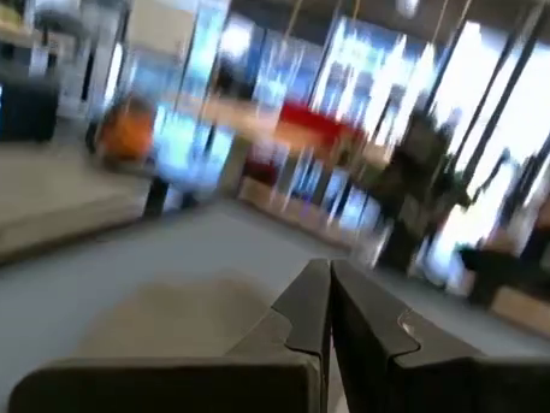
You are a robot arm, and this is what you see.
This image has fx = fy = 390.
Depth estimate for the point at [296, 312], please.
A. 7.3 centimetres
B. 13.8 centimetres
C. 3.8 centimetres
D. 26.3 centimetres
A.
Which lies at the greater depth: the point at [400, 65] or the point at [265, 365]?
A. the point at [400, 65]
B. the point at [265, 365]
A.
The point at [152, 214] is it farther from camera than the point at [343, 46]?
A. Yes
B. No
B.
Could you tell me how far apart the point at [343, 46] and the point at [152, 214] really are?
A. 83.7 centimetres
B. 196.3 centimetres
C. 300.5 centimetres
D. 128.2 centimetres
C.
